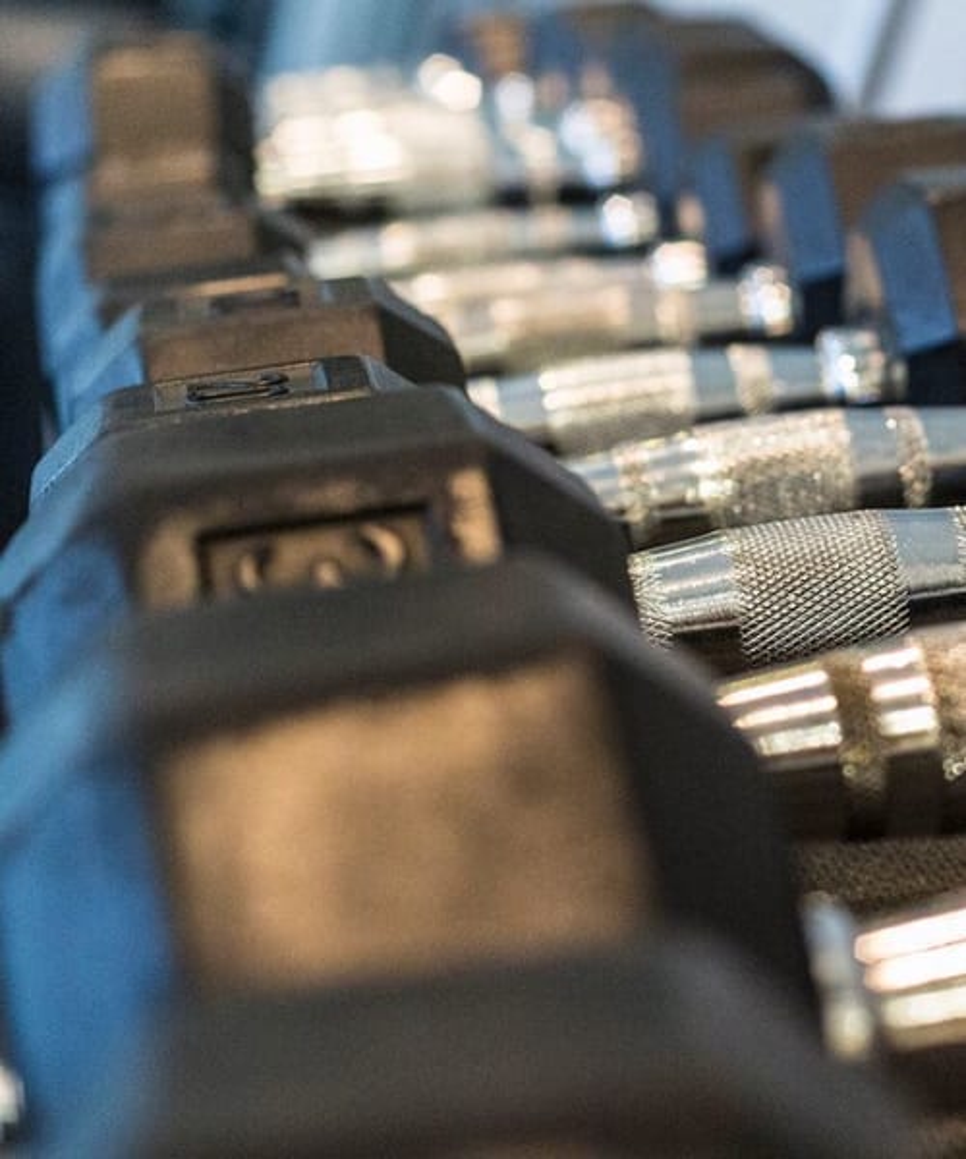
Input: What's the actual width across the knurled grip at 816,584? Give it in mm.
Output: ~40 millimetres.
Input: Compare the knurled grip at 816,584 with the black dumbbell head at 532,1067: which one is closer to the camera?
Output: The black dumbbell head.
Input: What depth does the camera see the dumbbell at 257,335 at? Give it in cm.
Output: ~79.0 centimetres.
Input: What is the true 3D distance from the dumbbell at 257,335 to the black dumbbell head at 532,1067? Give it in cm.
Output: ~33.2 centimetres.
